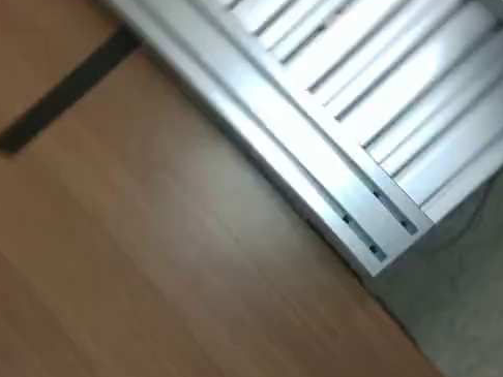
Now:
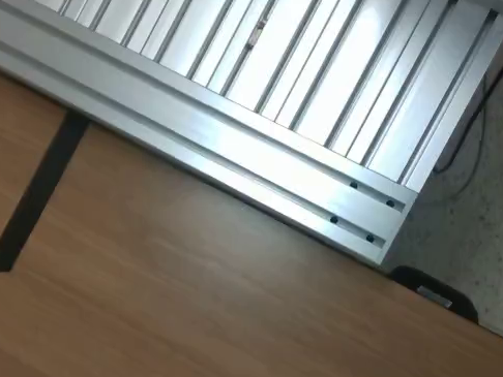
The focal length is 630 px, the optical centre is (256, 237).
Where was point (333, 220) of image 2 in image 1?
[346, 218]
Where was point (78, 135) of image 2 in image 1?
[123, 52]
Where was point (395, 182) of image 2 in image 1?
[417, 205]
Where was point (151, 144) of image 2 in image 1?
[197, 84]
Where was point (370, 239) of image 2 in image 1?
[373, 249]
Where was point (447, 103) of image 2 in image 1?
[485, 154]
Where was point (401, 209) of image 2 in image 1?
[412, 232]
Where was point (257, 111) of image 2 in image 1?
[310, 90]
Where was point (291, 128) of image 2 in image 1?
[337, 119]
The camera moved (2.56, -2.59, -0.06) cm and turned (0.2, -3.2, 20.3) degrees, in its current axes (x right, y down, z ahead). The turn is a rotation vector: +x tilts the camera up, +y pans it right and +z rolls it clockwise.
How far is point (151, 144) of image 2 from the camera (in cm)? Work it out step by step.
In image 1: (197, 84)
Lens distortion: small
Without the rotation = (197, 84) rotated by (-0.2, 3.2, -20.3) degrees = (183, 111)
Disparity in y = 111 - 144 = -33 px
Pixels from centre = 111 - 237 = -126 px
Depth = (focal length · move down - pixels from centre · move ahead) / disparity = (630 · (-2.59) - (-126) · (-0.06)) / (-33) = (-1631.7 - 7.56) / (-33) = -1639.26 / (-33) = 49.7 cm
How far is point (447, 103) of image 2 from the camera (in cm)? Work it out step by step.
In image 1: (485, 154)
Lens distortion: small
Without the rotation = (485, 154) rotated by (-0.2, 3.2, -20.3) degrees = (481, 73)
Disparity in x = 481 - 447 = 34 px
Pixels from centre = 481 - 256 = 225 px
Depth = (focal length · move right - pixels from centre · move ahead) / disparity = (630 · 2.56 - 225 · (-0.06)) / 34 = (1612.8 - (-13.5)) / 34 = 1626.3 / 34 = 47.8 cm
